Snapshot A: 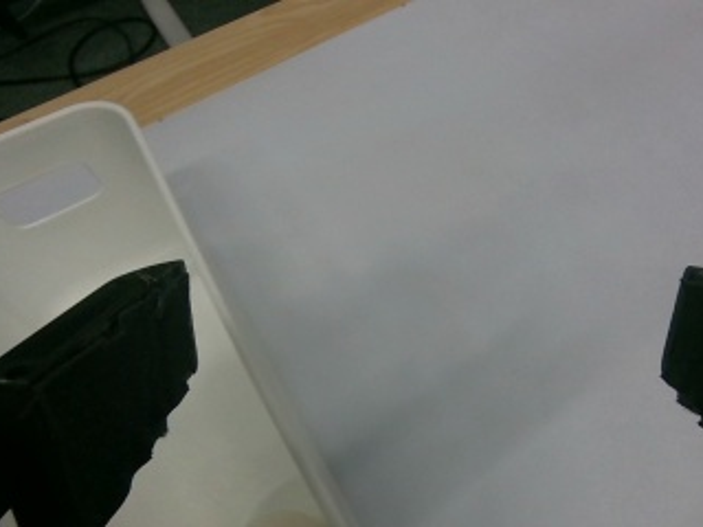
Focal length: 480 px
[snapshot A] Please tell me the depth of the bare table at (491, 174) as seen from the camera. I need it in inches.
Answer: about 10.9 inches
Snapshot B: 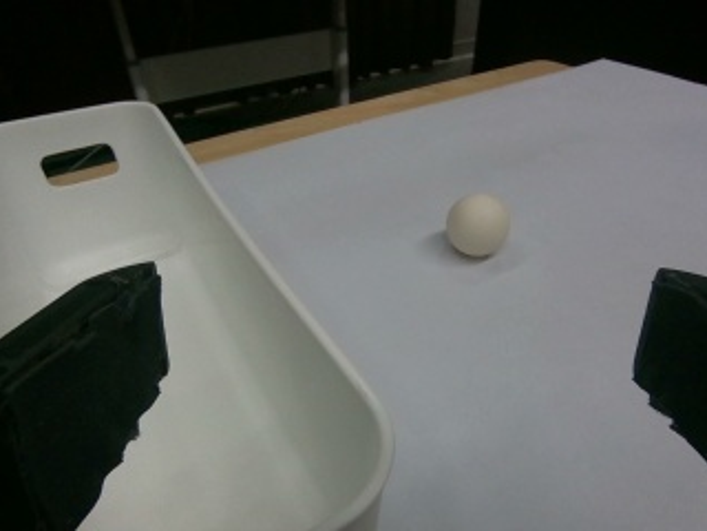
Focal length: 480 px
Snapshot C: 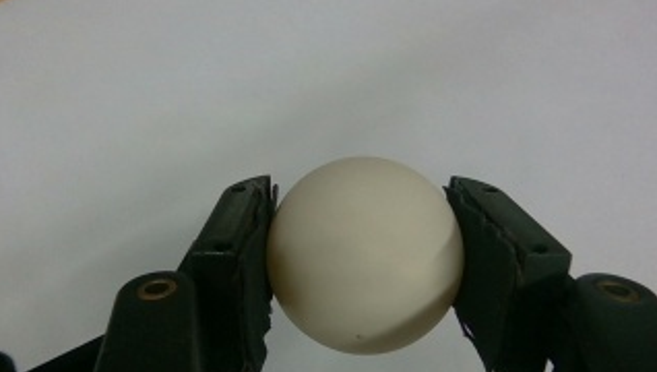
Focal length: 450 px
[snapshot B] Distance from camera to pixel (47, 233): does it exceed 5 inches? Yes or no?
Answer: yes
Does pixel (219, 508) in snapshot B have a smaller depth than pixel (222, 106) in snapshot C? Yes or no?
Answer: yes
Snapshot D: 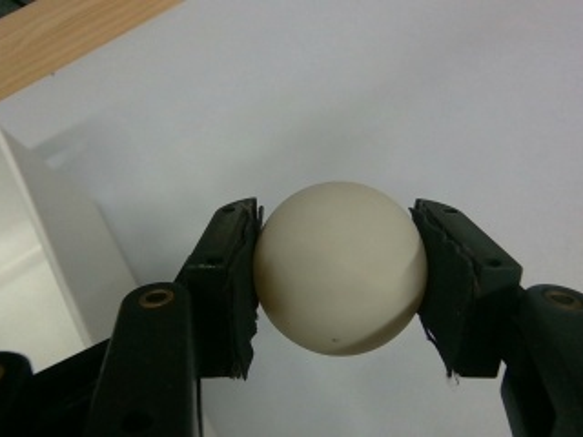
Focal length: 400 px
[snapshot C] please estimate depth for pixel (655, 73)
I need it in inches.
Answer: about 9.5 inches
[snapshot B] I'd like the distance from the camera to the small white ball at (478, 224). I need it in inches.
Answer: about 11.5 inches
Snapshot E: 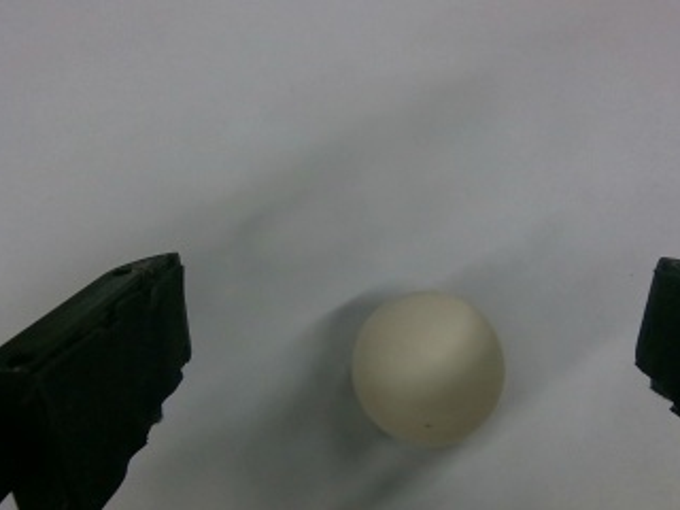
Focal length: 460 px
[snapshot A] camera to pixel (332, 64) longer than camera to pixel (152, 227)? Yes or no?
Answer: yes
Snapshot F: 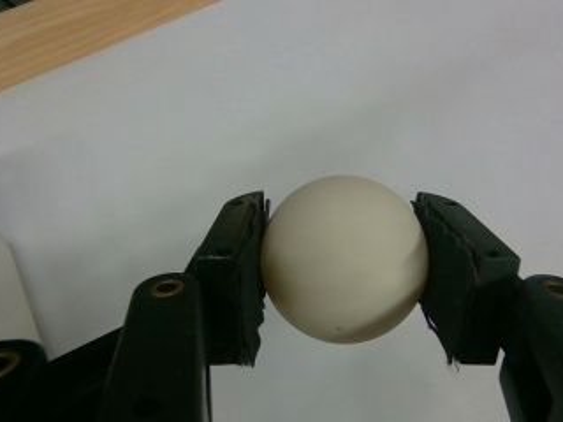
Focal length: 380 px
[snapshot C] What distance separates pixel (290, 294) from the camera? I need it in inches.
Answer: about 3.3 inches
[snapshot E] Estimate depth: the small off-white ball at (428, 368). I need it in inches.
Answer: about 4.1 inches
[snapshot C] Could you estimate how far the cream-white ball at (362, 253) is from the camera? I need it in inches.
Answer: about 3.1 inches
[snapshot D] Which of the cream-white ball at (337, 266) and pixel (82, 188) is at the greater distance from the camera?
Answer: pixel (82, 188)
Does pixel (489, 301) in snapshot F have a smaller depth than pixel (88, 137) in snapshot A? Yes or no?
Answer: yes
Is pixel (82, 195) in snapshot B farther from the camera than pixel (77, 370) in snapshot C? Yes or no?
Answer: yes
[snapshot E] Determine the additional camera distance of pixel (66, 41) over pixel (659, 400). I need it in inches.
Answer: about 1.7 inches
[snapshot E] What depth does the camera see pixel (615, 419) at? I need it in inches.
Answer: about 5.3 inches
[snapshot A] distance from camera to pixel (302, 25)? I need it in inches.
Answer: about 15.1 inches
